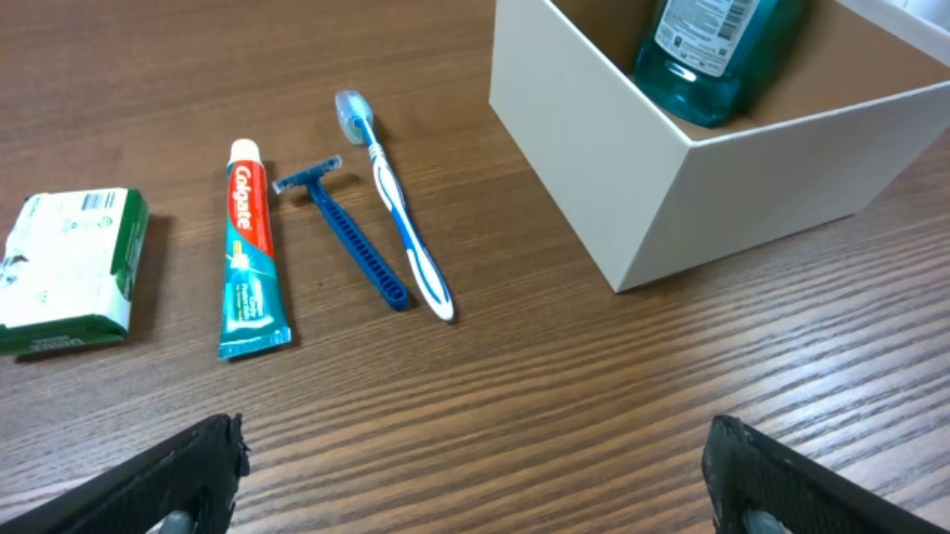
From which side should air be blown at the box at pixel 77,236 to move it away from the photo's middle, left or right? right
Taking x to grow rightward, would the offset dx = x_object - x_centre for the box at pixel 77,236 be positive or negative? negative
